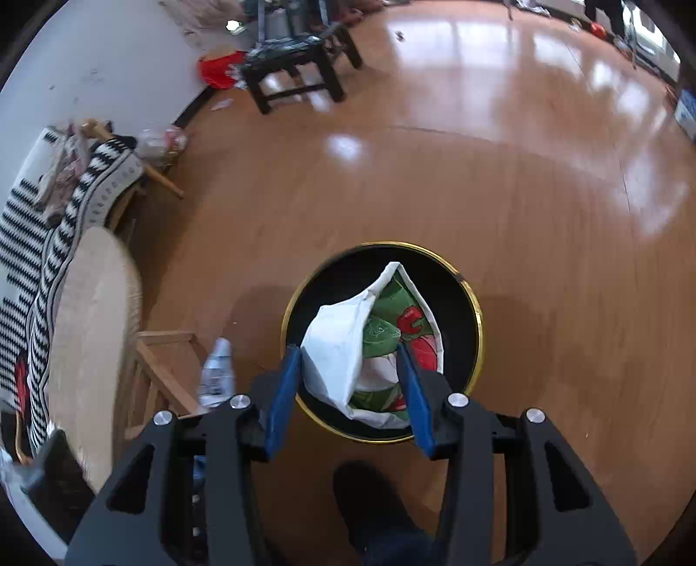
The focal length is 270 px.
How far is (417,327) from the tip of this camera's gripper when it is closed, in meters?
0.046

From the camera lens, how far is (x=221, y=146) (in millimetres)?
1056

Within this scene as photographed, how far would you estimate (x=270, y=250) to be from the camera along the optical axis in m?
0.727

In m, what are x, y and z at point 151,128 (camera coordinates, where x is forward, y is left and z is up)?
(1.035, 1.153, 0.916)

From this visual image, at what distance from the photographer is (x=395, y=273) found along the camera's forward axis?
14.4 centimetres

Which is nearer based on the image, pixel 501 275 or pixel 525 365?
pixel 525 365

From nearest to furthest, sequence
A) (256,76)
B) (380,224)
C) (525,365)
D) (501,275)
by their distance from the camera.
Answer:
(525,365), (501,275), (380,224), (256,76)

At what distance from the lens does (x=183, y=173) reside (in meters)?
1.106

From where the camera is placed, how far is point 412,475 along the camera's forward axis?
443mm

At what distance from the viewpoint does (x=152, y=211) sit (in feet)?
3.613

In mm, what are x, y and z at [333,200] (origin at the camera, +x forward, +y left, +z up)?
(717, 43, 236)

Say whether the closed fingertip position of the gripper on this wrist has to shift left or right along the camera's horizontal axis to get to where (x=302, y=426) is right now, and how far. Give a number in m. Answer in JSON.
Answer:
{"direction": "left", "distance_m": 0.108}

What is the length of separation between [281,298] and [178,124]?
1698 mm

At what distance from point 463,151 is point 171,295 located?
107.5cm

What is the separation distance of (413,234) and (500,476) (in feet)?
1.923

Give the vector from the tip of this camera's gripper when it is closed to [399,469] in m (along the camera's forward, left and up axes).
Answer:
(0.327, -0.104, -0.347)

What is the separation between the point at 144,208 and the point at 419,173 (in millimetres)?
1476

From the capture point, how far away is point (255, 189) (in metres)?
0.840

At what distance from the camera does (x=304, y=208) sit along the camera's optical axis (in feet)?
2.423

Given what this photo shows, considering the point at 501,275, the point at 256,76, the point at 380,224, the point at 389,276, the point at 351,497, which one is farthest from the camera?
the point at 256,76

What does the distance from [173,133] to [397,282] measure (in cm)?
173.8

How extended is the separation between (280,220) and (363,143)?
355 millimetres

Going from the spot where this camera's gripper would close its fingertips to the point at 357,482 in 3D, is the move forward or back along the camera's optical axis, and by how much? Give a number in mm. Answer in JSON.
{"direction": "forward", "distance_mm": 304}

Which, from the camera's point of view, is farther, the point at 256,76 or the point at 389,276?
the point at 256,76

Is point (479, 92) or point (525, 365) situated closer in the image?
point (525, 365)

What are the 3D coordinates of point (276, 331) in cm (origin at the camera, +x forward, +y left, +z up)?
(64.2, 18.1, -11.5)

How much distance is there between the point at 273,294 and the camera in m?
0.678
